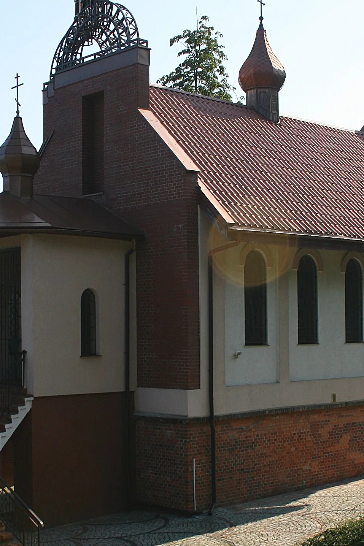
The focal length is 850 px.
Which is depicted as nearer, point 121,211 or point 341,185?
point 121,211

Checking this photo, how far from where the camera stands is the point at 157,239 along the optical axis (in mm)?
17624

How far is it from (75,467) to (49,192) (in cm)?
742

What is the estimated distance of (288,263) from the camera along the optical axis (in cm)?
1939

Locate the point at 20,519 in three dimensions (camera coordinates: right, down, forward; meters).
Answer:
(-2.98, 4.55, 15.39)

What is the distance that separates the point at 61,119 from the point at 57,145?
0.62 meters

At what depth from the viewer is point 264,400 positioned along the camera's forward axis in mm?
18325

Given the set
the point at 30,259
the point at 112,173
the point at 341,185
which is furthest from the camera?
the point at 341,185

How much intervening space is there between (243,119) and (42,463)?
10.8 m

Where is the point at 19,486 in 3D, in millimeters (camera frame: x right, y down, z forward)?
(-3071, 4043, 15786)

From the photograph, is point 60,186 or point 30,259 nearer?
point 30,259

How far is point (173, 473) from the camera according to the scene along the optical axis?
664 inches

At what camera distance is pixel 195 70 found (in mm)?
38460

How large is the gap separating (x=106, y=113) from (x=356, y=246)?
257 inches

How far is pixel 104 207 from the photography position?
1891 cm

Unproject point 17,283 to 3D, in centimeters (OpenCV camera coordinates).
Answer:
(-344, 21, 1767)

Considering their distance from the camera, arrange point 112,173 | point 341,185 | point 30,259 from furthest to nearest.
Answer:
1. point 341,185
2. point 112,173
3. point 30,259

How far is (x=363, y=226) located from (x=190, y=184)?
571 centimetres

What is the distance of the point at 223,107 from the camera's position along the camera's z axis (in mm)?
22119

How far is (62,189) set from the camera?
20.3 m

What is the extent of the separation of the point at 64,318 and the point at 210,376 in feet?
10.4

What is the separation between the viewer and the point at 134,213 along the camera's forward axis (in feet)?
59.8

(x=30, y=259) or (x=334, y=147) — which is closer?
(x=30, y=259)
